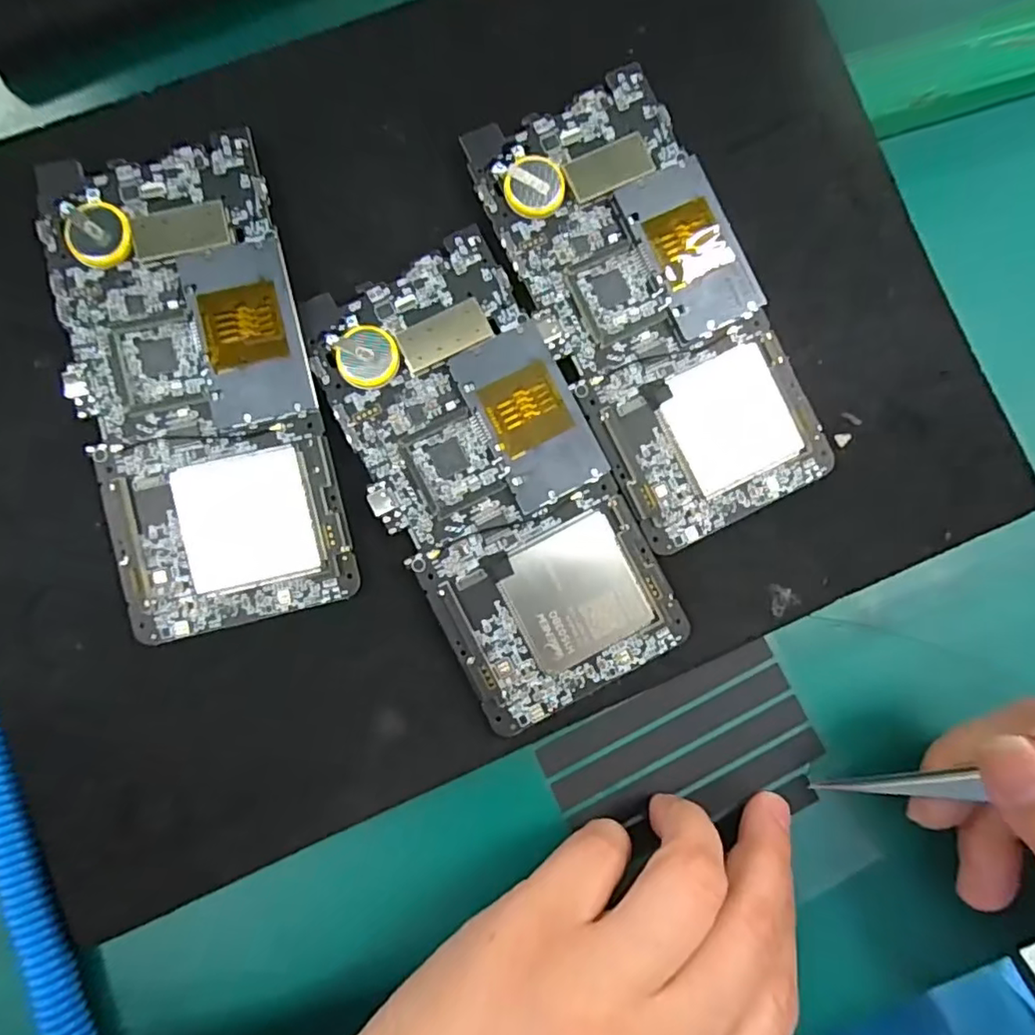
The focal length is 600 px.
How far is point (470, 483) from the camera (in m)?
0.197
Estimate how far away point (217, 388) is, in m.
0.190
